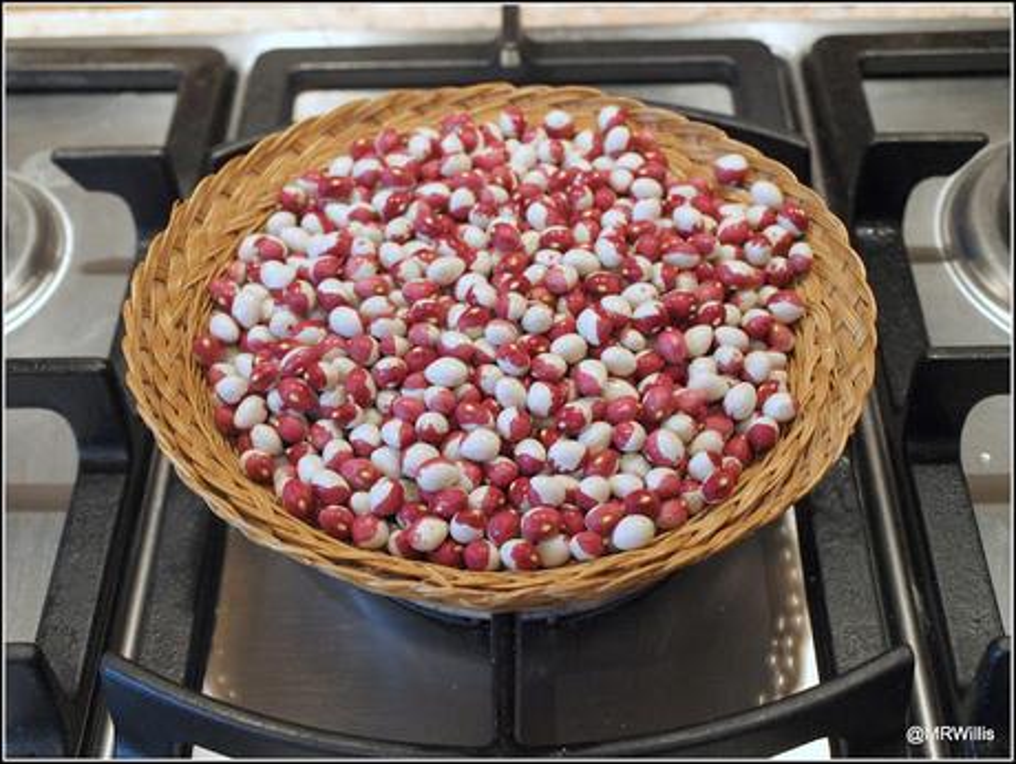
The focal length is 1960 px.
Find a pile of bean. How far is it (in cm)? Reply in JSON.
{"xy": [509, 341], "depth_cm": 66.3}
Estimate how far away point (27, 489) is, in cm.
67.3
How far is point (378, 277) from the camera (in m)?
0.690
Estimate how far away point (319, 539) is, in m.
0.606
